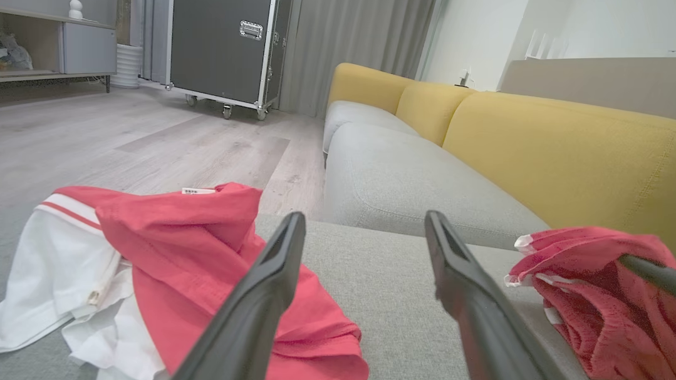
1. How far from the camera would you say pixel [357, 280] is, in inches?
Close to 12.3 in.
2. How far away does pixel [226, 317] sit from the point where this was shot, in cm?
I'd estimate 6.9 cm.
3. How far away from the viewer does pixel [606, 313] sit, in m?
0.234 m from the camera.
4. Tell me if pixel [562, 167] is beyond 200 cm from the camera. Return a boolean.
False
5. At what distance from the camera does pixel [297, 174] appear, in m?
Somewhere near 1.675 m.
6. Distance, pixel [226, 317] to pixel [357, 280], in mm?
257 mm
